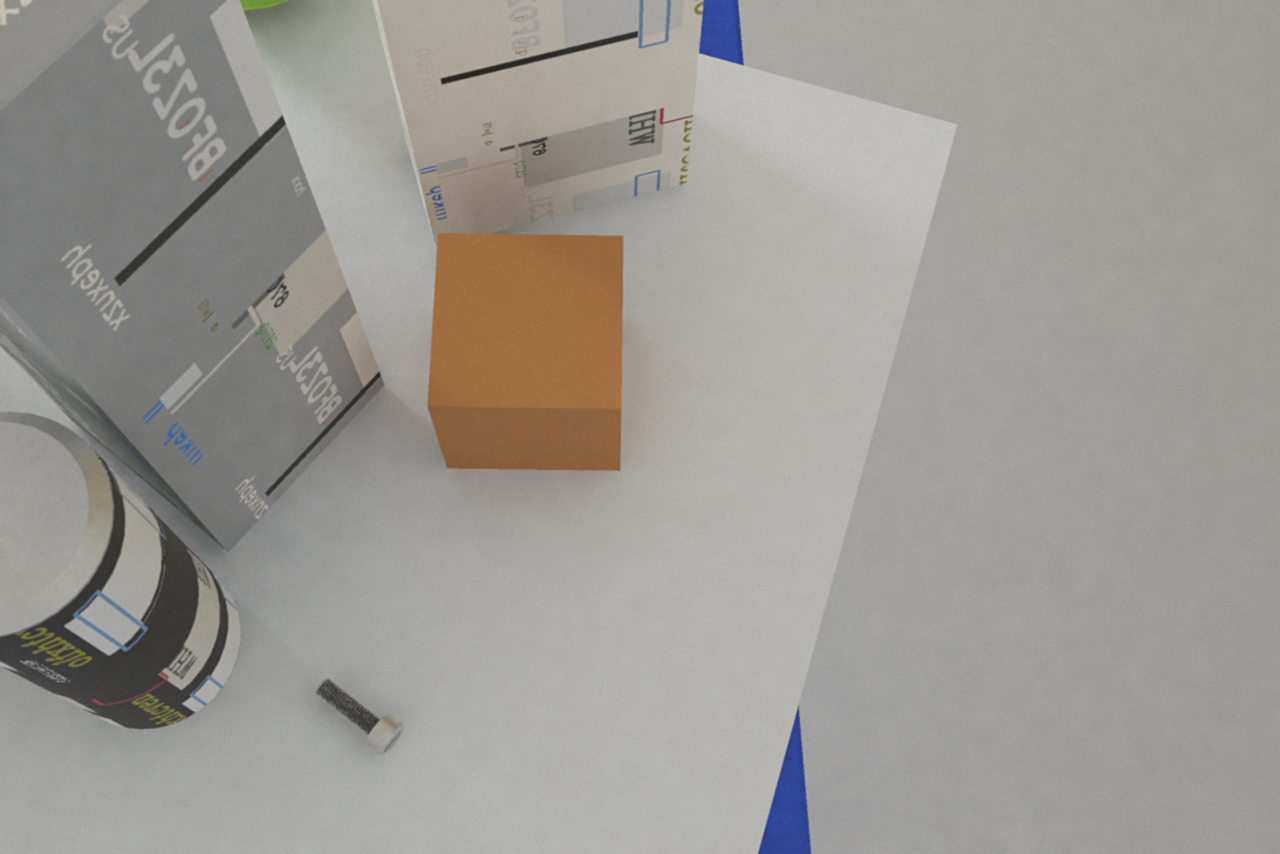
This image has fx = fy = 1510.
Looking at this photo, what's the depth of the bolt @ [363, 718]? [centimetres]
44.6 centimeters

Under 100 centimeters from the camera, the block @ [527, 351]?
yes

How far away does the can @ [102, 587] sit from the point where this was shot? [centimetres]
34.3 centimeters

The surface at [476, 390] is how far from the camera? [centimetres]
43.2 centimeters

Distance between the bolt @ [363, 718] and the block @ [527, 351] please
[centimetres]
11.9 centimeters

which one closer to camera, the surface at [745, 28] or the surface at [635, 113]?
the surface at [635, 113]

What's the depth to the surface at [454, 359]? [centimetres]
43.6 centimeters

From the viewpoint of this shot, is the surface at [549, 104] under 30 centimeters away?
no

